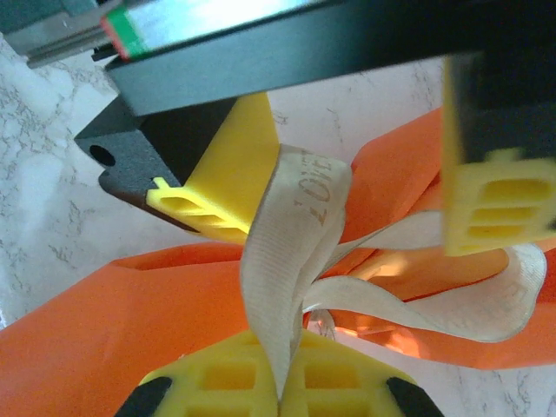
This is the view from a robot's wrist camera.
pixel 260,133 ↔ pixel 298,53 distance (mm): 56
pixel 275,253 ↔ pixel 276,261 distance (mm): 2
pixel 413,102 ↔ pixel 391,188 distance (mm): 114
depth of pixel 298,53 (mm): 39
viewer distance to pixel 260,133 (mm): 95
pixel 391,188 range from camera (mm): 154
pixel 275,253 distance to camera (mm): 76
